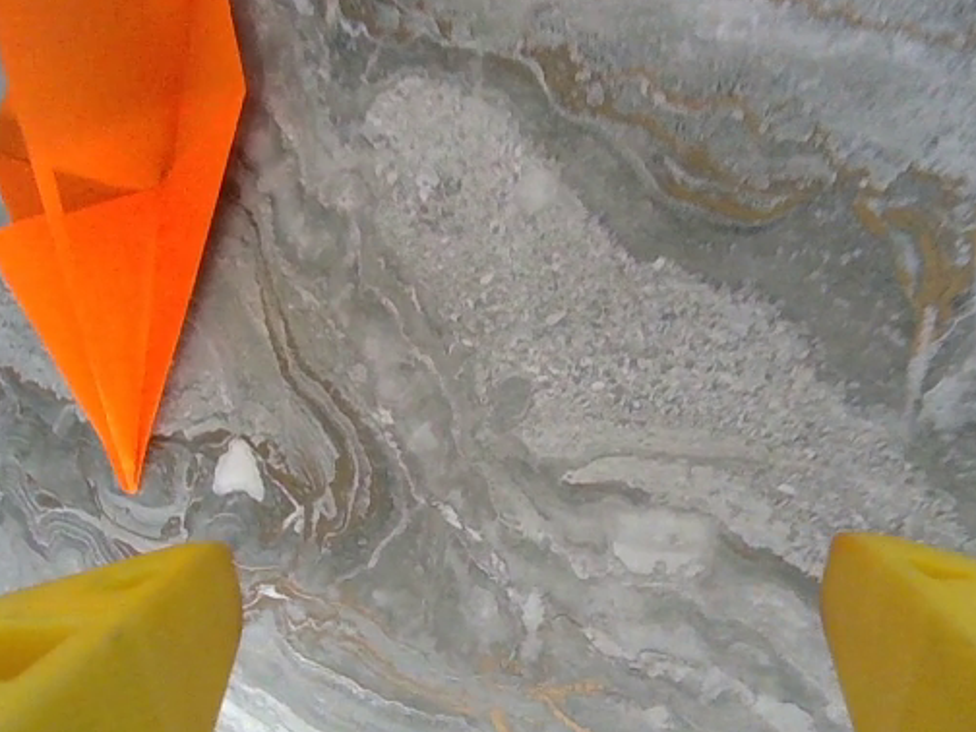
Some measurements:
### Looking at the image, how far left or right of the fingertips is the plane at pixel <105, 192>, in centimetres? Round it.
About 14 centimetres left, I think.

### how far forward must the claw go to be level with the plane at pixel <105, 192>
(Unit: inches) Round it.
Close to 7 inches.

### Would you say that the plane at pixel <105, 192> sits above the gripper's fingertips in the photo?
Yes.

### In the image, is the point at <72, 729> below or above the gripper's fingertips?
In the image, the point at <72, 729> is below the gripper's fingertips.

